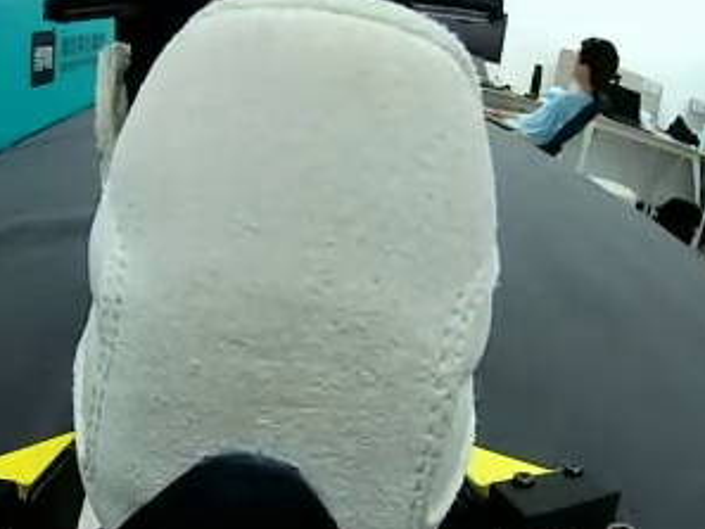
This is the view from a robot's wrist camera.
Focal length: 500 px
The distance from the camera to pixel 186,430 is 6.5 cm.
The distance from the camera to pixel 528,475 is 8.2 cm.
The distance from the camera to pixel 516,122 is 212.2 cm.
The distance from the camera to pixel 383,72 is 6.8 cm.
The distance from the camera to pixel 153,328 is 6.5 cm.
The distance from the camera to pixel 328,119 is 6.7 cm.
